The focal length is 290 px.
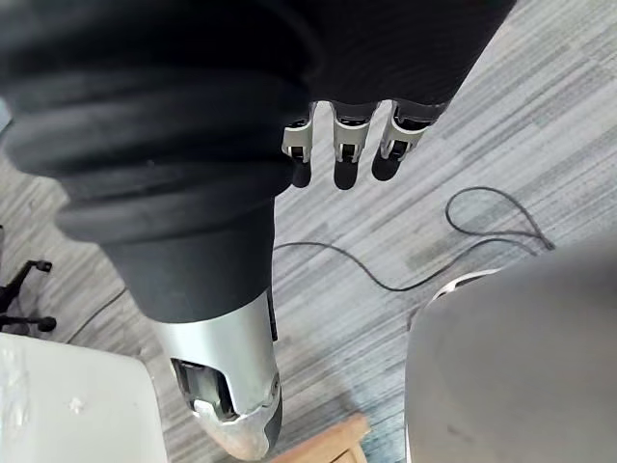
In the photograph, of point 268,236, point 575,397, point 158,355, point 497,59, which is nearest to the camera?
point 268,236

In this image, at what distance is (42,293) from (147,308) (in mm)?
2064

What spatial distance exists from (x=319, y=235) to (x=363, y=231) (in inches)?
4.82

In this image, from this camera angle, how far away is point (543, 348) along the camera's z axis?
0.127m

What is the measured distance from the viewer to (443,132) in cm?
67.8

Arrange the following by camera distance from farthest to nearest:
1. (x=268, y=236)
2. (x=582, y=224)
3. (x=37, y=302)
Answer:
(x=37, y=302), (x=582, y=224), (x=268, y=236)

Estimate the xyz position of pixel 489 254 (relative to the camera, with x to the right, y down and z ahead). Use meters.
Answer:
(0.363, 0.023, 0.563)

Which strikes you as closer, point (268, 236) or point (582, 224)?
point (268, 236)

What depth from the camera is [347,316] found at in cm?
67.0

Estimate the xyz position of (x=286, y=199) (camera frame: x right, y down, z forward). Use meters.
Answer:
(-0.043, -0.129, 0.872)

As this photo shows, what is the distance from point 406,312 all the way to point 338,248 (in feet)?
0.722

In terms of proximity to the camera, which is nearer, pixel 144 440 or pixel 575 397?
pixel 575 397

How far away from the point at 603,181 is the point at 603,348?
586mm

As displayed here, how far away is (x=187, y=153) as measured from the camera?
4.8cm

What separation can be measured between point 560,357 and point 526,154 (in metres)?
0.608

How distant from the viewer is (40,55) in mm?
37

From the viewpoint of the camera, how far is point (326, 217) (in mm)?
780

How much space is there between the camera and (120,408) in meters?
0.782

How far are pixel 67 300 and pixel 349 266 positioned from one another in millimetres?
1476

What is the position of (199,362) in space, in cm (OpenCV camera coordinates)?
(-2.7, 3.1, 7.6)

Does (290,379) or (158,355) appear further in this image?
(158,355)

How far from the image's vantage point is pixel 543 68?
60.5 cm

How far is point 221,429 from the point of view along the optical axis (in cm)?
8.8
